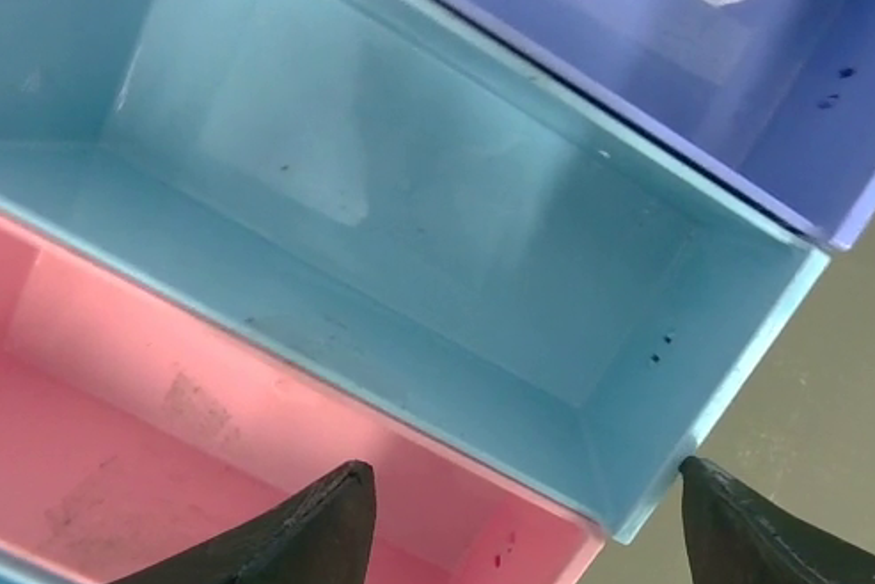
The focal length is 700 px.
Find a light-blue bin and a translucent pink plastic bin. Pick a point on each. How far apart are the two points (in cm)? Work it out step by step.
Light-blue bin: pixel (284, 142), depth ≈ 19.6 cm
Translucent pink plastic bin: pixel (118, 430), depth ≈ 21.0 cm
Difference in the image plane ≈ 10.0 cm
Depth difference = 21.0 - 19.6 = 1.4 cm
Total distance = √(difference in the image plane² + depth difference²) = √(10.0² + 1.4²) = 10.1 cm
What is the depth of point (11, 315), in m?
0.206
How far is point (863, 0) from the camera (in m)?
0.175
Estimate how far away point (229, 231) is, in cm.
19.1
